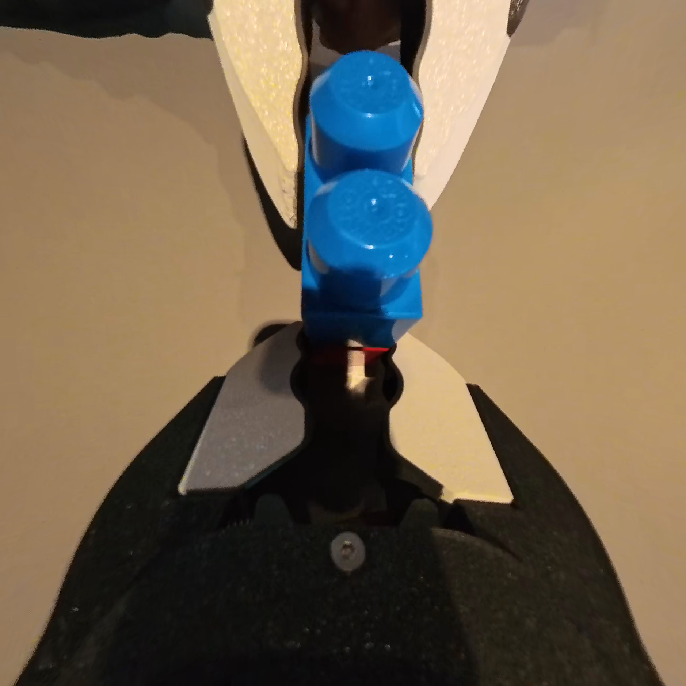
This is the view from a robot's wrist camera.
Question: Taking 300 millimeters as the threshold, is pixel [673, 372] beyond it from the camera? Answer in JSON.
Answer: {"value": false}

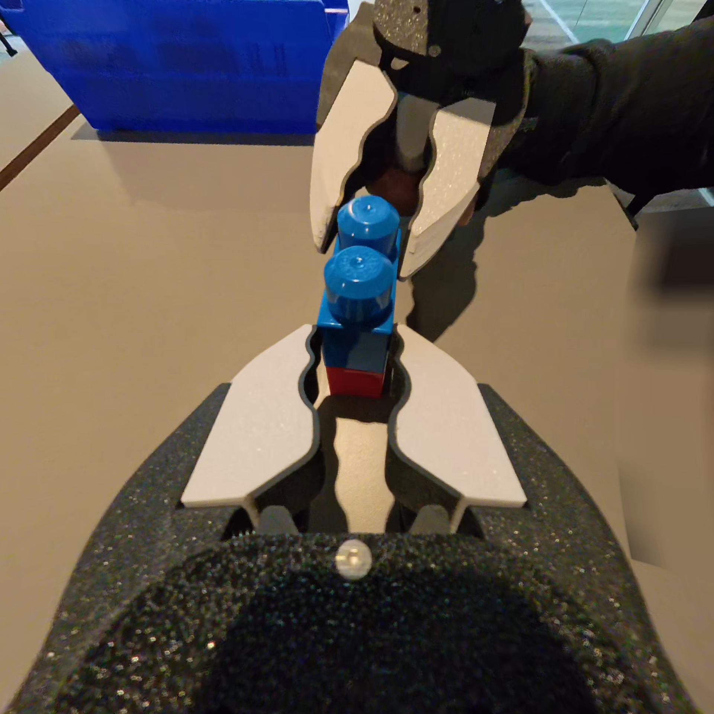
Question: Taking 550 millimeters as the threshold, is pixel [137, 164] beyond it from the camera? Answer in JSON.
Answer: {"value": false}

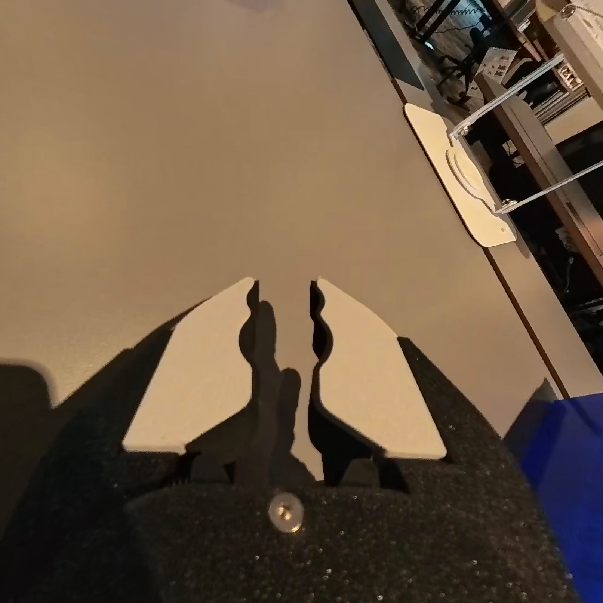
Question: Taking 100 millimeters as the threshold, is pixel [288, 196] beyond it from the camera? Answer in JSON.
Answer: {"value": true}

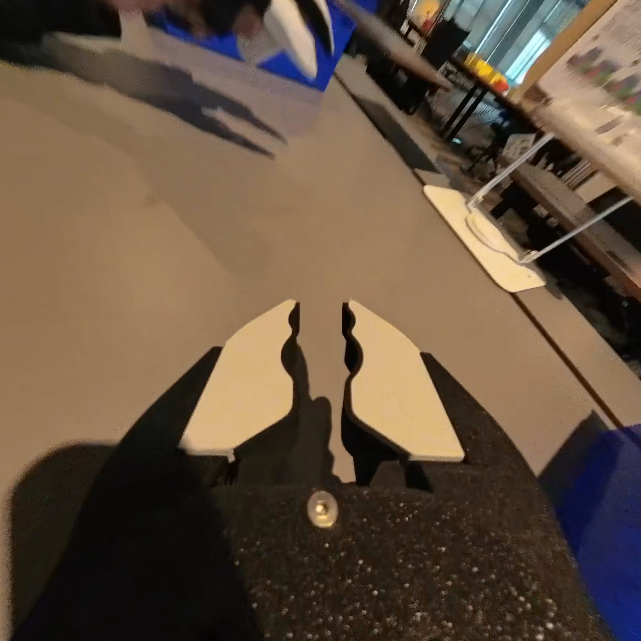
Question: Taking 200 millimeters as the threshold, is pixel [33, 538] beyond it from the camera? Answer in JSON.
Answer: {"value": false}

